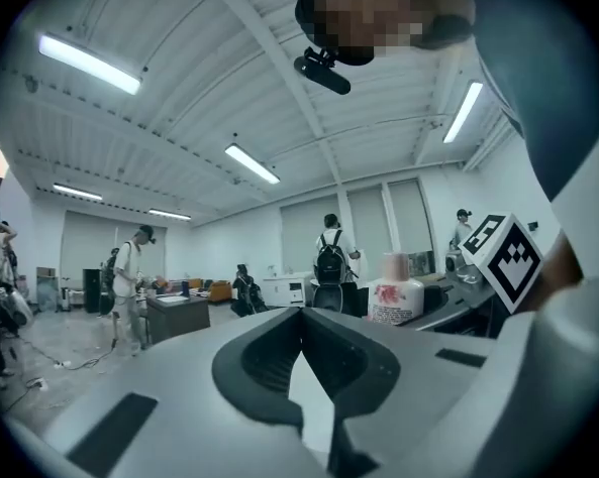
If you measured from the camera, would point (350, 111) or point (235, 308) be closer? I'd say point (350, 111).
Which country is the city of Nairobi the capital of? Kenya
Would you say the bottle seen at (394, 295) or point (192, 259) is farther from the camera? Point (192, 259) is further.
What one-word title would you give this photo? Workshop
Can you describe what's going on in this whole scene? A gripper with dark jaws is in the foreground, with a pale bottle with a pinkish-red print just beyond it. Behind it is a large white room with long ceiling lights, where several people are standing around, some wearing backpacks. A cube with black-and-white marker patterns is on the right.
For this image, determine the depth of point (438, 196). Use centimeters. That's 260 cm.
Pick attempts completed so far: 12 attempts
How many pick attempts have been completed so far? 12 attempts have been completed so far.
